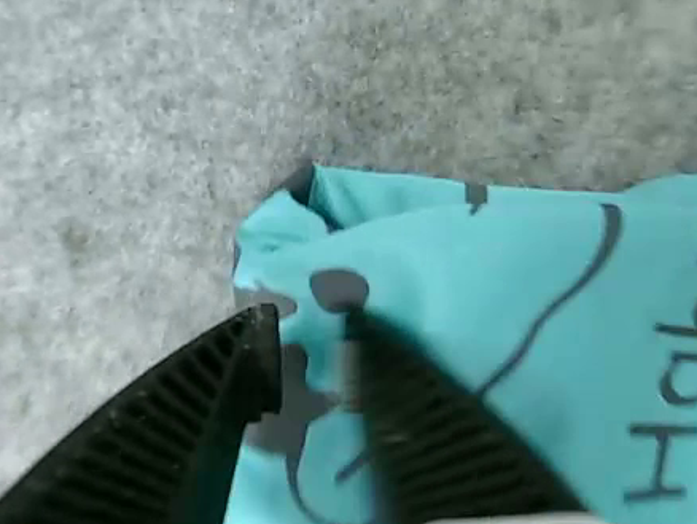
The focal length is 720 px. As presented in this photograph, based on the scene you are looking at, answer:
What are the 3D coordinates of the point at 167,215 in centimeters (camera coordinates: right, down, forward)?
(-3.8, -1.0, 15.0)

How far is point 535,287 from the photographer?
0.428ft

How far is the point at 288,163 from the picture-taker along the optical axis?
150mm

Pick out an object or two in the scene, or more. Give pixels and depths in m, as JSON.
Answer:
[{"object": "flat teal shirt", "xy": [580, 314], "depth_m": 0.132}]

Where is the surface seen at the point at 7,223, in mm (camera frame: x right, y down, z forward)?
(-71, -8, 147)

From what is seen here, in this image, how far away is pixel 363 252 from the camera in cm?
12.9

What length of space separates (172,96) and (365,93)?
0.130 feet

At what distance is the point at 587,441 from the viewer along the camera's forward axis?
5.35 inches

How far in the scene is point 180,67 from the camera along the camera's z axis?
14.2cm

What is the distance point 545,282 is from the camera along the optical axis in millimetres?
131

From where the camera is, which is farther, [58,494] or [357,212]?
[357,212]

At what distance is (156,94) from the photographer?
0.143 m

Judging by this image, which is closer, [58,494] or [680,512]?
[58,494]

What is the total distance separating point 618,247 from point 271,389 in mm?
66

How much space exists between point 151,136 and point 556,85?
8.5cm

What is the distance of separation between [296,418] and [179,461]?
38 mm

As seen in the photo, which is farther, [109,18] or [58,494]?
[109,18]

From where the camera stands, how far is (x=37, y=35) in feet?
0.451
